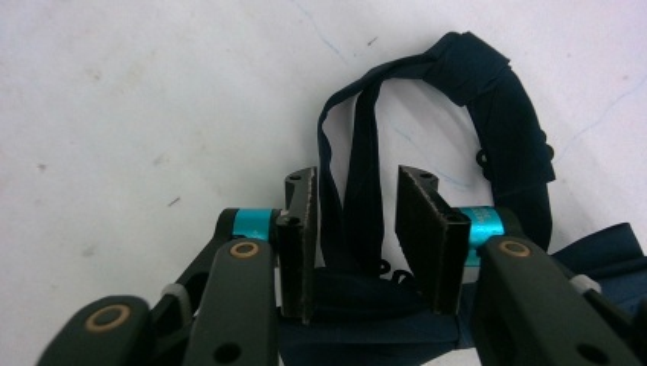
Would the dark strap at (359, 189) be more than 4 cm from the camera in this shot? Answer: yes
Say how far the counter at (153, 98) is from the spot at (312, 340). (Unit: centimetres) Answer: about 9.3 cm
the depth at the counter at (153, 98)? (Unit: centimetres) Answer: about 11.3 cm
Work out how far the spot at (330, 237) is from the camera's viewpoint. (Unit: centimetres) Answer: about 9.8 cm
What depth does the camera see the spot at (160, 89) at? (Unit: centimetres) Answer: about 11.3 cm
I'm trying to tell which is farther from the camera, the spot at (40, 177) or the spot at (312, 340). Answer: the spot at (40, 177)
